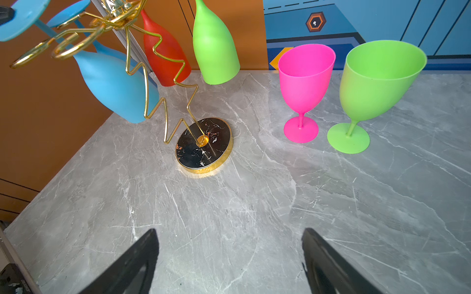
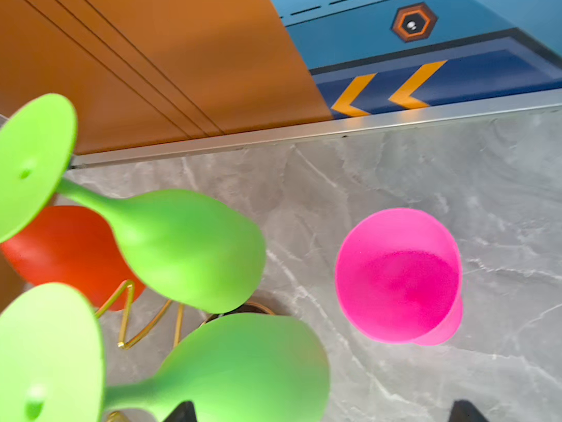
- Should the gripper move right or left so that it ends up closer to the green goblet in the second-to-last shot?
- right
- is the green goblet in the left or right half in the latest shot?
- left
